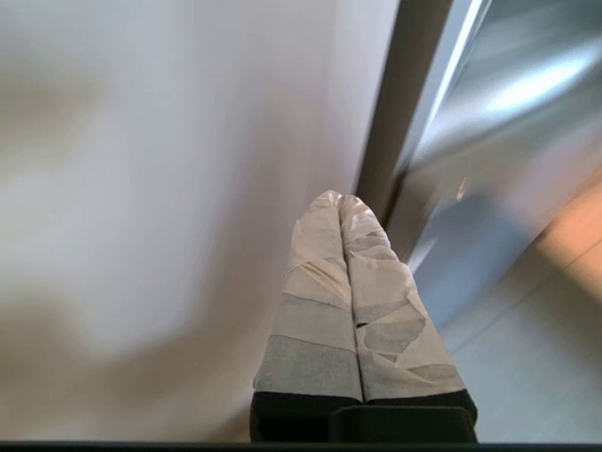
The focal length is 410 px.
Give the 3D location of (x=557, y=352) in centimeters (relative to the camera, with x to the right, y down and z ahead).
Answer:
(75.8, 37.5, 121.0)

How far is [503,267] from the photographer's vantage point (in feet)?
3.480

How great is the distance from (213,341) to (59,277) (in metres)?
0.270

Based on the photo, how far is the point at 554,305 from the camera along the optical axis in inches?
51.27

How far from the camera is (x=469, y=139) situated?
0.517 m

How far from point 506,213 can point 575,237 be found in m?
1.061

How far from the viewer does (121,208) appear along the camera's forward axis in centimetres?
29.1

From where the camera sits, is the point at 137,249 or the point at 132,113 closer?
the point at 132,113

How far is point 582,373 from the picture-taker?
1177 millimetres

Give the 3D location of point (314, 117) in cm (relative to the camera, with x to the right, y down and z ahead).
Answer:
(1.0, -9.1, 34.6)

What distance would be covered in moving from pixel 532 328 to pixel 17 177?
1377mm

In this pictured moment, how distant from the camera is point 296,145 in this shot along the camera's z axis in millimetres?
358

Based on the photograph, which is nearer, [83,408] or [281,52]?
[281,52]

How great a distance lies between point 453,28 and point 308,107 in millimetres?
139

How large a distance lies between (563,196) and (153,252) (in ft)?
2.776

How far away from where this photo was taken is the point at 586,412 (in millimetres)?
1110

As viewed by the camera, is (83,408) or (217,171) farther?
(83,408)

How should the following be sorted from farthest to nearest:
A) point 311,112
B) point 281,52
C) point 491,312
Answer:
point 491,312 → point 311,112 → point 281,52

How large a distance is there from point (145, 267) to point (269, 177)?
0.436ft

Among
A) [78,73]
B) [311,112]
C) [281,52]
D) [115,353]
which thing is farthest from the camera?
[115,353]

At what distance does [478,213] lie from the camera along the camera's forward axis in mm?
550

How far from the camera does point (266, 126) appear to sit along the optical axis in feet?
1.048

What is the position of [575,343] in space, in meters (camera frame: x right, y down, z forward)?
(0.827, 0.353, 1.232)
